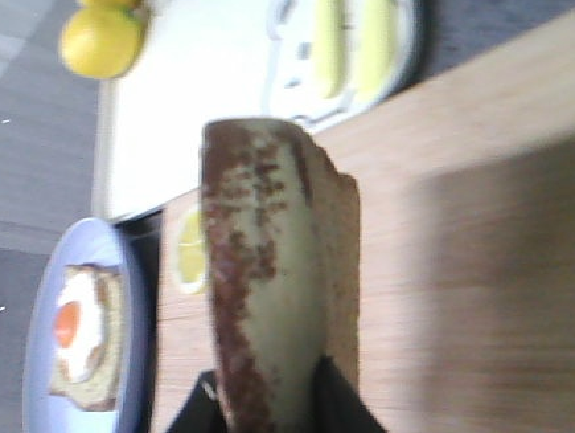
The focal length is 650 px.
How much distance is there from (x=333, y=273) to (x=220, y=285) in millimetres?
41

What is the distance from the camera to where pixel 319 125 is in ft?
1.132

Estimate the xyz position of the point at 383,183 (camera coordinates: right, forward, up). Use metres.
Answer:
(0.042, 0.284, 0.014)

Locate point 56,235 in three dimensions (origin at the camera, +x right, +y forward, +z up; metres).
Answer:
(-0.249, 0.692, -0.020)

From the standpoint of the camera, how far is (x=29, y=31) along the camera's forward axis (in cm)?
93.4

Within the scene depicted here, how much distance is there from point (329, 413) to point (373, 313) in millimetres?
183

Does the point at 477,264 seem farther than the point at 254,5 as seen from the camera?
No

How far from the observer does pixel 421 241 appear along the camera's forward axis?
260mm

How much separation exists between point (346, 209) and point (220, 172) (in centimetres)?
6.0

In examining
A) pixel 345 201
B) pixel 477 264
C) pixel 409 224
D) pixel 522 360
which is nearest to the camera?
pixel 345 201

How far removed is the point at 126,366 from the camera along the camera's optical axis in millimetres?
421

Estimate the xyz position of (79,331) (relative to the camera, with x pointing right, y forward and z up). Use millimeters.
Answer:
(-157, 483, -87)

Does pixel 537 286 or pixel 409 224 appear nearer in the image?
pixel 537 286

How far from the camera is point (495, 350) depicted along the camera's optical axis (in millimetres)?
224

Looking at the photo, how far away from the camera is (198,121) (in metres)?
0.468

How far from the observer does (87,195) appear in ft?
2.080

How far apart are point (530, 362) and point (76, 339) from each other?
0.364 meters

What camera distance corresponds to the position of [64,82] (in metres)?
0.770

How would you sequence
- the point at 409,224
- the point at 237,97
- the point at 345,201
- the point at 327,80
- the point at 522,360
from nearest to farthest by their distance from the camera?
the point at 345,201
the point at 522,360
the point at 409,224
the point at 327,80
the point at 237,97

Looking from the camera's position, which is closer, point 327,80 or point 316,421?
point 316,421

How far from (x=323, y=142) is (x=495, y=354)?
0.462 ft

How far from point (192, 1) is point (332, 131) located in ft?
0.821

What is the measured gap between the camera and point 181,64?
0.510m
